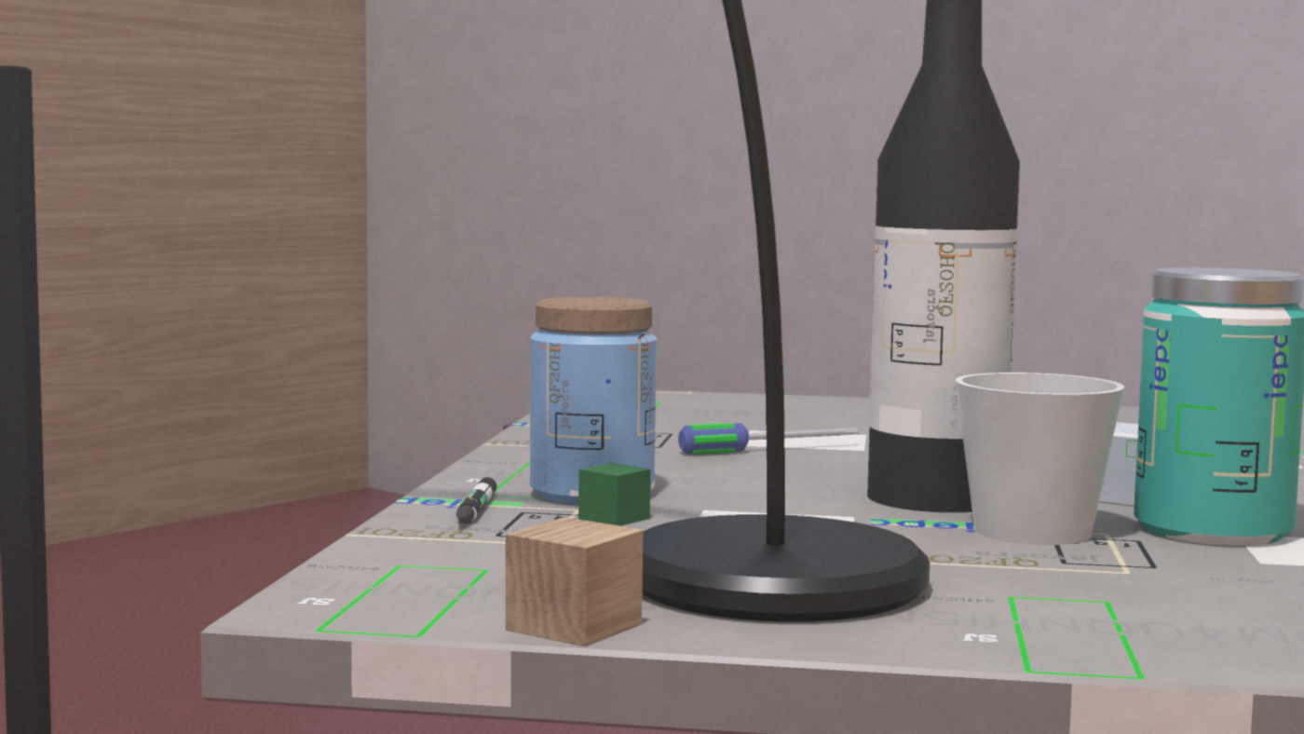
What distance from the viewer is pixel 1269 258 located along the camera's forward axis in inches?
117.46

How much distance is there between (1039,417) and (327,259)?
3.794m

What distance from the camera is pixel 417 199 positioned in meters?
4.397

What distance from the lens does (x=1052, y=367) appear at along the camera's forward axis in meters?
3.271

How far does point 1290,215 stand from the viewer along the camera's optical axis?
116.27 inches

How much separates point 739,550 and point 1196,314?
0.267 metres

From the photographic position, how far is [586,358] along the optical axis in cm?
88.5

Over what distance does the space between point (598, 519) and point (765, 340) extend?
0.176 meters

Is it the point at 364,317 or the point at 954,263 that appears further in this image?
the point at 364,317

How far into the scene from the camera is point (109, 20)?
153.17 inches

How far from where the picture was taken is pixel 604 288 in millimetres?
4004

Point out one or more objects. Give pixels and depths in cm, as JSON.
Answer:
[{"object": "jar", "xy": [590, 390], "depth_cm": 88.7}, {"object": "pen", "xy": [476, 500], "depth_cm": 86.4}]

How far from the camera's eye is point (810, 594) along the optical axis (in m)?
0.673

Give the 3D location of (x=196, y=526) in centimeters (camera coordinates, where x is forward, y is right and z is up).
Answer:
(410.6, -111.2, -39.0)

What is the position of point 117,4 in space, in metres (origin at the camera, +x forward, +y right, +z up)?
(3.903, -1.238, 0.841)

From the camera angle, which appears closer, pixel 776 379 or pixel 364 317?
pixel 776 379

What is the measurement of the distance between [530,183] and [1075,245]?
145.1 cm

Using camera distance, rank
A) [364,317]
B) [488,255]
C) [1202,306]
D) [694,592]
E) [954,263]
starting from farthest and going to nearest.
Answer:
[364,317], [488,255], [954,263], [1202,306], [694,592]
